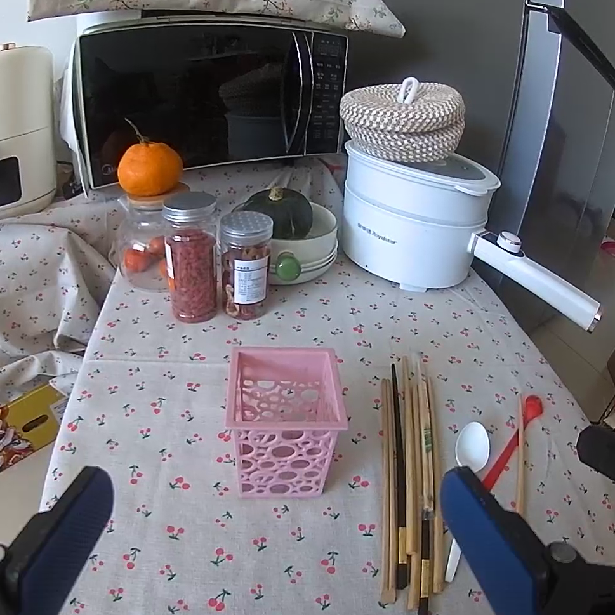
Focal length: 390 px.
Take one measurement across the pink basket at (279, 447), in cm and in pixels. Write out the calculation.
Physical span ≈ 11.7 cm
Edges: (286, 348), (286, 496)
Span in the image = 496 − 348 = 148 px
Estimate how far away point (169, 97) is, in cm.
45.8
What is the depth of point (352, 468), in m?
0.328
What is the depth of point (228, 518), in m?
0.290
